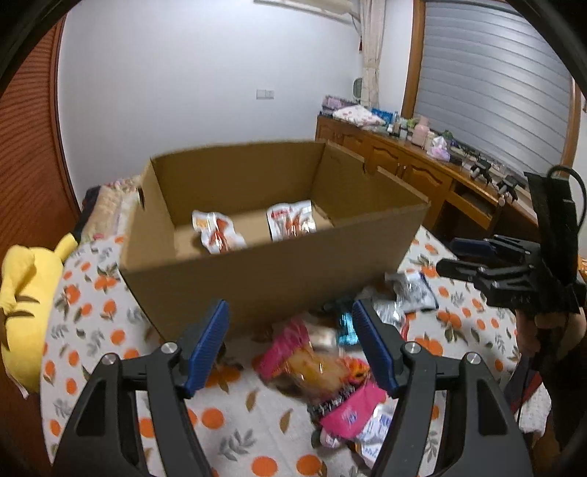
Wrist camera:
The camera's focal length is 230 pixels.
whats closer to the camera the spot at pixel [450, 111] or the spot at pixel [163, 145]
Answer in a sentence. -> The spot at pixel [450, 111] is closest.
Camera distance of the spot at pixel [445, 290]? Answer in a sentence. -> The spot at pixel [445, 290] sits about 0.3 m away.
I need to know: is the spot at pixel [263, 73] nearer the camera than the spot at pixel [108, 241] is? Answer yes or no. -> no
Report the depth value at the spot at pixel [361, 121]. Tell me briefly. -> 1.6 m, roughly.
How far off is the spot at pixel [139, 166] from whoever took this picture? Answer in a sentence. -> It's 1.6 m away.
